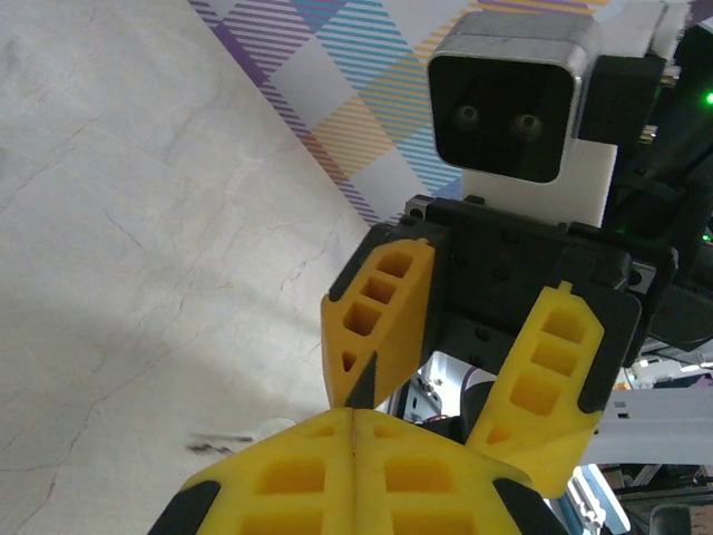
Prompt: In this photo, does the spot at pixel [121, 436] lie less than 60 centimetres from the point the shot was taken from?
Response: Yes

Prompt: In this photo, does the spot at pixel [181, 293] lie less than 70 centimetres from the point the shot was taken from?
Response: Yes

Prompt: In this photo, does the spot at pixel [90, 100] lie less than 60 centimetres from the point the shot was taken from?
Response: Yes

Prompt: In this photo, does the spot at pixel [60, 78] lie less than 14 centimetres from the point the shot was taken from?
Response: No

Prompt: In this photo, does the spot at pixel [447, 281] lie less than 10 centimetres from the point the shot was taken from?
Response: No

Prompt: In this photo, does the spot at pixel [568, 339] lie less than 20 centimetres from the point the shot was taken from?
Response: Yes

